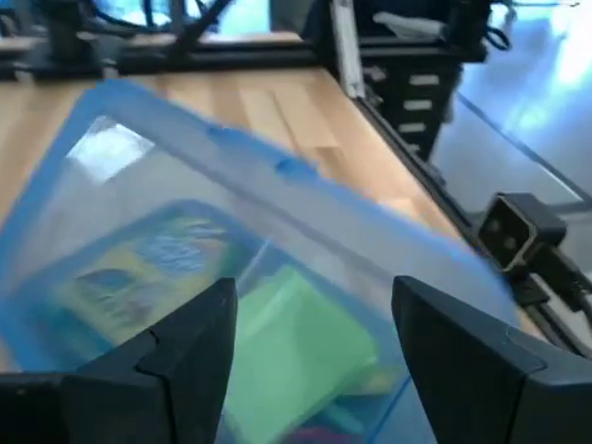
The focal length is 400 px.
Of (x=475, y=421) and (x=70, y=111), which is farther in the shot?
(x=70, y=111)

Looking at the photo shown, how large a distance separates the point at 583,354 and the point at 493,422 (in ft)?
0.805

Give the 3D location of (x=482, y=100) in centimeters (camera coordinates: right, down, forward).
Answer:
(121.4, -79.1, 264.7)

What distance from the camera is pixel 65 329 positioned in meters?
0.227

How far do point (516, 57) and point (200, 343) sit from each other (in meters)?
3.984

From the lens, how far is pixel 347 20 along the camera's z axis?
553 mm

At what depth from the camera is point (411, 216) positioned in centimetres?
34.9

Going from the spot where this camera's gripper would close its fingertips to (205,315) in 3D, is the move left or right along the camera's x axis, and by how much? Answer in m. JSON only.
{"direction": "left", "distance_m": 0.023}

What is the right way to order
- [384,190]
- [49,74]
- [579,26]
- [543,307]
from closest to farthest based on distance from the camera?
[543,307]
[384,190]
[49,74]
[579,26]

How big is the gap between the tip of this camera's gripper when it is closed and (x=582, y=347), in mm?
238

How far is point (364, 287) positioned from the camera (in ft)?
0.857

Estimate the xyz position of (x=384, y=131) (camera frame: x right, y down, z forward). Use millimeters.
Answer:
(102, -105, 471)

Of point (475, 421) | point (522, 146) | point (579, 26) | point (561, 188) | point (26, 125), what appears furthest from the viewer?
point (579, 26)

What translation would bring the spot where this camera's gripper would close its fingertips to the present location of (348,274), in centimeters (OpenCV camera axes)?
(3.0, 1.5, 16.0)

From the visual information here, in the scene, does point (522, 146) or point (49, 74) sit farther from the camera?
point (522, 146)

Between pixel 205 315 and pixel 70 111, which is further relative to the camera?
pixel 70 111

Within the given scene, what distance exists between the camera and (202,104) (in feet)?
1.631

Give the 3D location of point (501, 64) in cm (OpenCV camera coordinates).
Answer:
(160.7, -123.3, 319.0)

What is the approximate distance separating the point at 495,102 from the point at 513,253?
2716mm

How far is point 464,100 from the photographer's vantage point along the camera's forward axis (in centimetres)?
262.9

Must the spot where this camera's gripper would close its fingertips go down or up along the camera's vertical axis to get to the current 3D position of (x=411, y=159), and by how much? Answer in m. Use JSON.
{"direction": "up", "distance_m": 0.085}

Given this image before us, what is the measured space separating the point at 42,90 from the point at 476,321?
0.593 metres

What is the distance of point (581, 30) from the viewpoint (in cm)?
373.8

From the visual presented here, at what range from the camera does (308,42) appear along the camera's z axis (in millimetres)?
625

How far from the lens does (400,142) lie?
1.475 ft

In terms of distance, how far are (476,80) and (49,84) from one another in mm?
2984

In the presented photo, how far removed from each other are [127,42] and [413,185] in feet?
1.556
